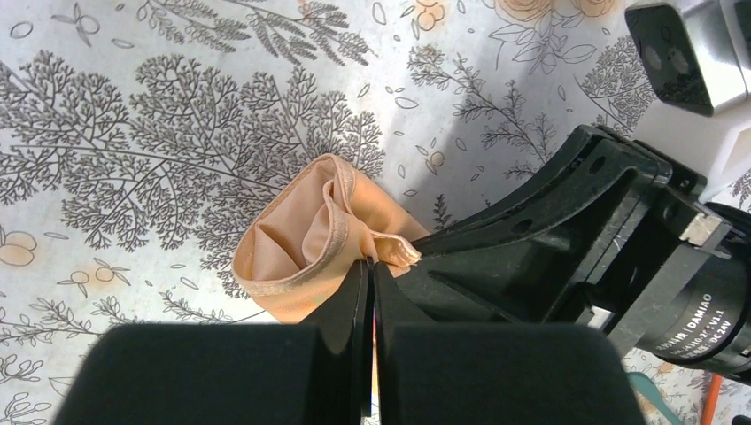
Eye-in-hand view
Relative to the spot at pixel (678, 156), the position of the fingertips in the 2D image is lower.
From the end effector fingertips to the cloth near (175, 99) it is 10.0 cm.
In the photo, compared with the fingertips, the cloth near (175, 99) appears higher.
